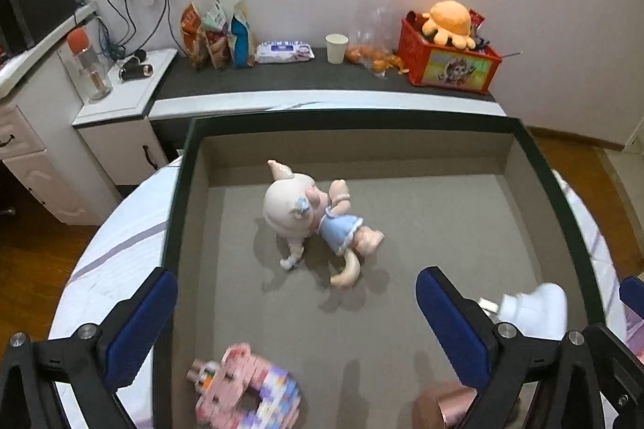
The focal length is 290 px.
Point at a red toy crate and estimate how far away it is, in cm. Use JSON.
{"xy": [435, 65], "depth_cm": 78.3}
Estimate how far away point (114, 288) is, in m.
0.175
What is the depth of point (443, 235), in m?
0.198
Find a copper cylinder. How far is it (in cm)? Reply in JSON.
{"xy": [440, 407], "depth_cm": 10.0}
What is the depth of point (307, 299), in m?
0.174
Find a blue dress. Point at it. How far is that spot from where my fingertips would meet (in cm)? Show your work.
Where the fingertips would meet: at (293, 261), depth ≈ 13.1 cm
Blue dress: at (336, 229), depth ≈ 16.1 cm
Forward = object depth - fingertip depth = 16.1 - 13.1 = 3.0 cm
Right of the fingertips ≈ 2.4 cm
Down from the fingertips ≈ -1.0 cm
Straight-line distance = √(forward² + right² + down²) = √(3.0² + 2.4² + (-1.0)²) = 4.0 cm
